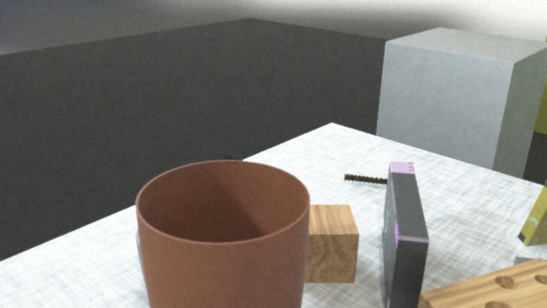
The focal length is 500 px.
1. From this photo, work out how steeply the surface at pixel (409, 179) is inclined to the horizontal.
0°
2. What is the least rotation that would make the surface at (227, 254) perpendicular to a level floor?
0°
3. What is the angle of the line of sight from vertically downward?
66°
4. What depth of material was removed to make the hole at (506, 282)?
6 mm
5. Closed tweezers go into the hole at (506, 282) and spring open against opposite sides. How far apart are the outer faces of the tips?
12 mm
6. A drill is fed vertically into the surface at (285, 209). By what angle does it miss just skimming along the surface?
1°
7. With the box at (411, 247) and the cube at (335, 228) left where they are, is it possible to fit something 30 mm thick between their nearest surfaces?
nope
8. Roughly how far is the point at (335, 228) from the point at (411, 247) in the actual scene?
63 mm
